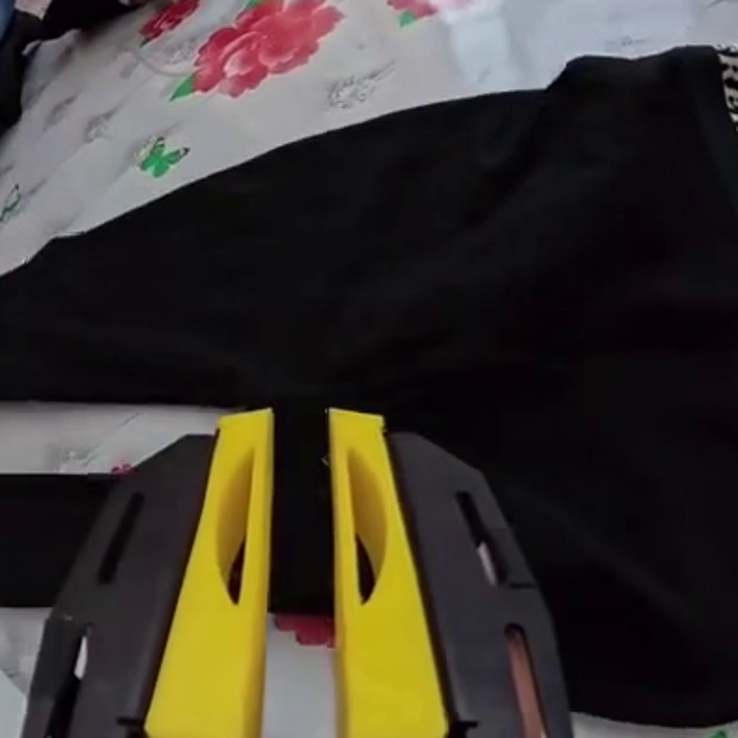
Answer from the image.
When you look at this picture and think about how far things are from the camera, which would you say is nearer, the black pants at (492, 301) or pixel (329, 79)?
black pants at (492, 301)
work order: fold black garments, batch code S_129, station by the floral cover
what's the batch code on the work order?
the batch code is S_129.
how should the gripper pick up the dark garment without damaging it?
pinch an edge gently and lift slowly
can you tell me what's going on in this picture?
a gripper with yellow and black fingers is held over a black garment, which looks like pants, spread out on a white surface with red flowers and green butterflies.
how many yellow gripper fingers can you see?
there are two yellow fingers.
